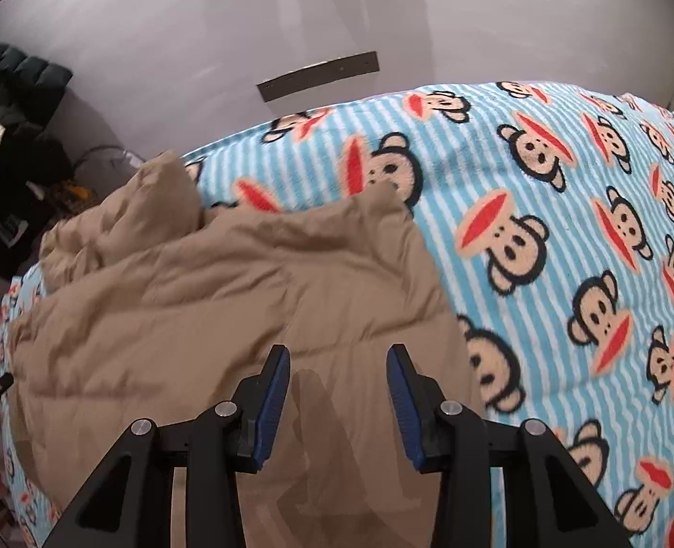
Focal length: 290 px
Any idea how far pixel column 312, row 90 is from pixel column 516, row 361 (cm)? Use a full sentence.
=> The direct distance between pixel column 312, row 90 and pixel column 516, row 361 works out to 103.3 cm.
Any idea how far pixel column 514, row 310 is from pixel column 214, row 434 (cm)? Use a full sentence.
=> The direct distance between pixel column 514, row 310 and pixel column 214, row 434 works out to 19.6 cm.
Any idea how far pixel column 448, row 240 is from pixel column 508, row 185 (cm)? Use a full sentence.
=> The direct distance between pixel column 448, row 240 and pixel column 508, row 185 works out to 8.1 cm.
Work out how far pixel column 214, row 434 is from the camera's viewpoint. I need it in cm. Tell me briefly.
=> The depth of pixel column 214, row 434 is 6.4 cm.
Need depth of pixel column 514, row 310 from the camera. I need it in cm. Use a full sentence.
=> Measured from the camera, pixel column 514, row 310 is 17.8 cm away.
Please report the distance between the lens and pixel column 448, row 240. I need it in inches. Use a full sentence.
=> The camera sees pixel column 448, row 240 at a depth of 8.1 in.
